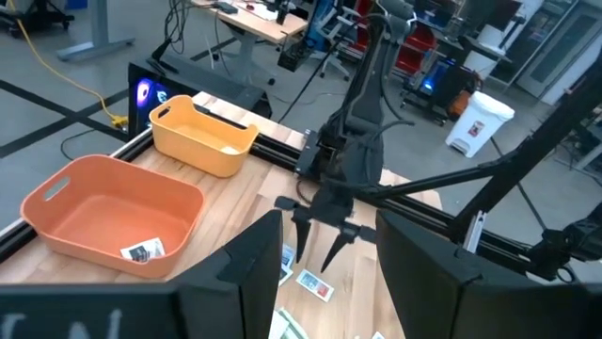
Input: Depth to the surface at (198, 144), please. (Unit: cm) Number only.
Output: 58.4
Input: Tell me how far into the scene the surface at (537, 29) sits, measured from the camera. (Unit: cm) Number only.
Output: 429.2
Input: Who's farther from the camera here, the surface at (106, 191) or the surface at (306, 24)?
Output: surface at (306, 24)
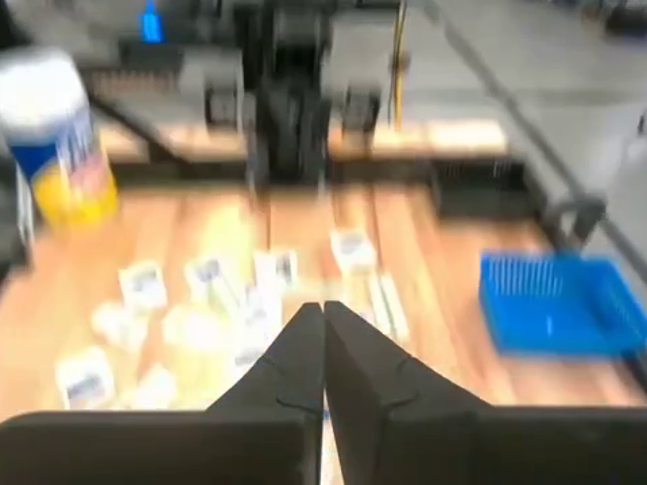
Input: Depth to the surface at (576, 28), please. (Unit: cm) Number only.
Output: 384.4
Input: Tell me how far into the scene the surface at (349, 217) sits, measured from the camera. (Unit: cm) Number only.
Output: 64.6
Input: Who's farther from the camera here, the surface at (546, 119) or the surface at (541, 332)?
Output: surface at (546, 119)
